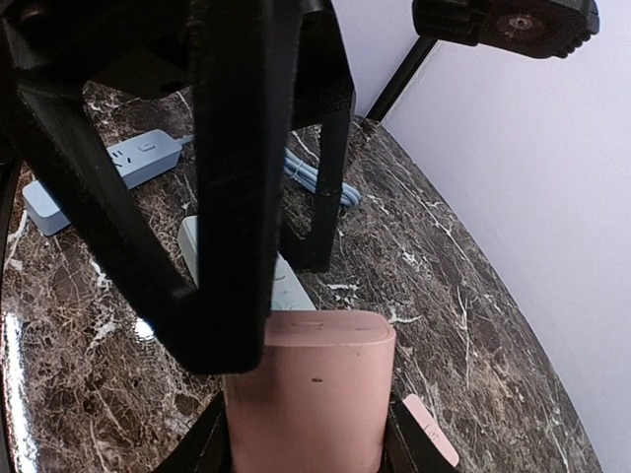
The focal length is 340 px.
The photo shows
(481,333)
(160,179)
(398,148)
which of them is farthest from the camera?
(398,148)

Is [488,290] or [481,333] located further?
[488,290]

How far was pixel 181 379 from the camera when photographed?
0.703ft

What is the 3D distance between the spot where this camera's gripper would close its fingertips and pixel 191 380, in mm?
157

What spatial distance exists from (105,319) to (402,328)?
11.52 inches

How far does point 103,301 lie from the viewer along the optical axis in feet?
0.724

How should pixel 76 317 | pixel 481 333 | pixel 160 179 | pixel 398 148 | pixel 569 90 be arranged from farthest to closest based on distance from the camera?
pixel 398 148 → pixel 569 90 → pixel 481 333 → pixel 160 179 → pixel 76 317

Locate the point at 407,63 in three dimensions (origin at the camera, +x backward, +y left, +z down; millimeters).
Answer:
(-727, -248, -425)

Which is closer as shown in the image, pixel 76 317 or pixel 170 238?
pixel 76 317

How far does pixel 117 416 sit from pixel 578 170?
0.708m

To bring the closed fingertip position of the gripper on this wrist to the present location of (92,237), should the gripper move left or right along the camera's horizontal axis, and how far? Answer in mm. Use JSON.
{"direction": "left", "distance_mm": 36}

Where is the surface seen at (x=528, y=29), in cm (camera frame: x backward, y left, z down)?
(-7.3, -6.7, -6.3)

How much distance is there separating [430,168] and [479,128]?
0.148m

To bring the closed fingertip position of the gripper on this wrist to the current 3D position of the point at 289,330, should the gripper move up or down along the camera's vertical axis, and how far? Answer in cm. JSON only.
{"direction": "up", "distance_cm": 3.0}

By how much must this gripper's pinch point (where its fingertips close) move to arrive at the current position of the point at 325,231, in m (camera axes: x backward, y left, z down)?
(-0.035, -0.007, -0.054)

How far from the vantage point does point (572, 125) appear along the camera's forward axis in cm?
45.7

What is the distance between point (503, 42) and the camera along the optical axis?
0.086 m

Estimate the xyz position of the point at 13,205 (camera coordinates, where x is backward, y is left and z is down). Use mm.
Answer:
(-219, 258, -28)

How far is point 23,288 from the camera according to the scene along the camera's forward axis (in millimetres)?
189

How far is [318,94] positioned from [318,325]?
89 millimetres

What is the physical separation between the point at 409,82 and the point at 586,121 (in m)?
0.435

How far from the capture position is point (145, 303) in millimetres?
51

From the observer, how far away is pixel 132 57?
0.072 m

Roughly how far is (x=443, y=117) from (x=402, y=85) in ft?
0.492

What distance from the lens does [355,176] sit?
0.529 m

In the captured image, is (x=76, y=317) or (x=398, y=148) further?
(x=398, y=148)

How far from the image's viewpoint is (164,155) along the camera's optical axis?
12.42 inches
